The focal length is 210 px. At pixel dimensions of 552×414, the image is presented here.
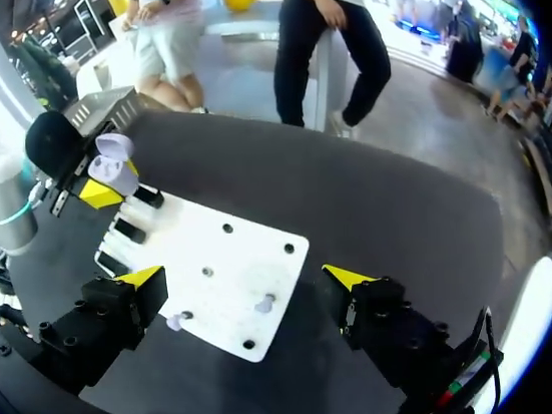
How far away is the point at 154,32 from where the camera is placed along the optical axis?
2.096 feet

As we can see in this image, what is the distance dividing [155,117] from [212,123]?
0.16 m

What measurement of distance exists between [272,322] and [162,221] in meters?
0.20

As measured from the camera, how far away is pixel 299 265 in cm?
23.1

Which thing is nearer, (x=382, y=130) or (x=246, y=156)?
(x=246, y=156)

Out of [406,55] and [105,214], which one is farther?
[406,55]

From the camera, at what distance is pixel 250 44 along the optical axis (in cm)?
194.2

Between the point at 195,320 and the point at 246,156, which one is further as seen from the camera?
the point at 246,156

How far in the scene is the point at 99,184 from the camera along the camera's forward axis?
140 millimetres

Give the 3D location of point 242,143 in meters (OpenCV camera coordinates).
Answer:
(-0.052, -0.100, 0.325)

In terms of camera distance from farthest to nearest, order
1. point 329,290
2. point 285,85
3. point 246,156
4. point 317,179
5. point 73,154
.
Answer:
point 285,85 > point 246,156 > point 317,179 > point 73,154 > point 329,290

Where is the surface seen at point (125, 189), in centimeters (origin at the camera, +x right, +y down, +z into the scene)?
(-12.9, -1.3, 15.0)

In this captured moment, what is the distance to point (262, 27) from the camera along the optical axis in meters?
0.70

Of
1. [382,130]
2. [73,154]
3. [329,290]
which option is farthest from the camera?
[382,130]

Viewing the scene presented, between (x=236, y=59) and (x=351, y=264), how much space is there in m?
2.25

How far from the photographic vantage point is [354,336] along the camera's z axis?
0.07 metres

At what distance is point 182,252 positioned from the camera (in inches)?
9.76

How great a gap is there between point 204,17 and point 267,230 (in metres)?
1.32

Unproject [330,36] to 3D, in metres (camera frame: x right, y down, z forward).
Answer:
(0.249, -0.693, 0.647)

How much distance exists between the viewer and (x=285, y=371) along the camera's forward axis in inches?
7.21

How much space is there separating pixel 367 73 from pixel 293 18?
419 millimetres

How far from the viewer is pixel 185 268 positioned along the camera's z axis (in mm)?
239

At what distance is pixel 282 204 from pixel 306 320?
14.5 cm
